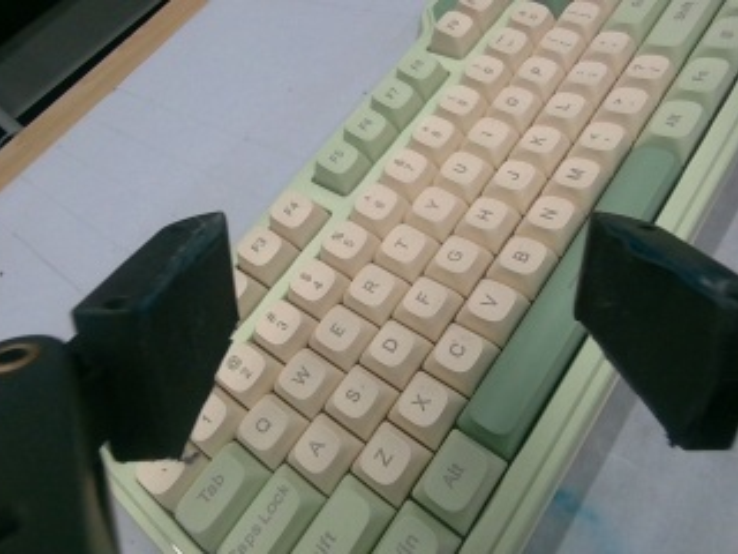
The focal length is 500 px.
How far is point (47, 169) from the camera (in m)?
0.33
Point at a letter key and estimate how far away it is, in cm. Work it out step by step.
Position in the image: (434, 303)
Edges: (406, 293), (449, 320)
Apparent size = √((449 - 406)² + (320 - 293)²) = 51 px
Actual size ≈ 1.7 cm
Depth = focal length · actual size / apparent size = 500 · 1.7 / 51 = 16.7 cm
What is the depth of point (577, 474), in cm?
15.2
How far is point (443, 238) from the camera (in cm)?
17.9
